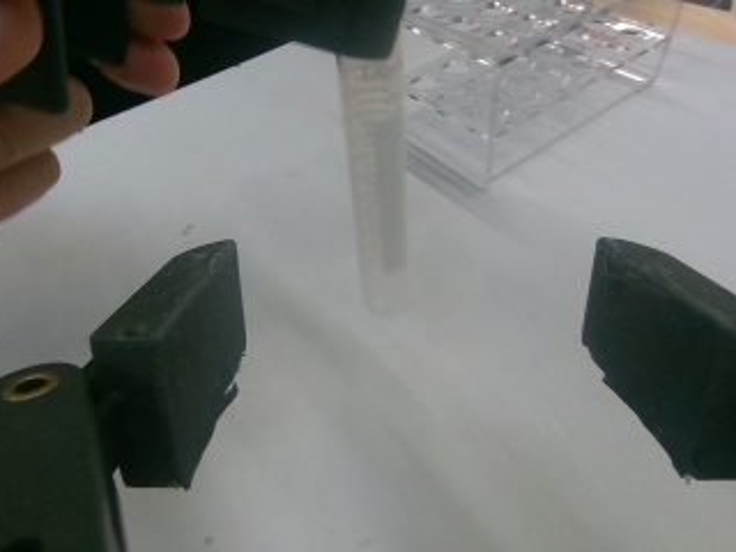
Q: What is the true 3D distance from the spot at x=654, y=173 to the spot at x=711, y=148 in centimeters?
A: 4.2 cm
Q: Is the spot at x=318, y=474 in excess of 7 cm from the lens?
A: yes
Q: distance camera the spot at x=711, y=148
Use centimeters.
A: 26.7 cm
Q: Tell me the distance from the viewpoint to the spot at x=95, y=461. Use centimeters.
A: 5.6 cm
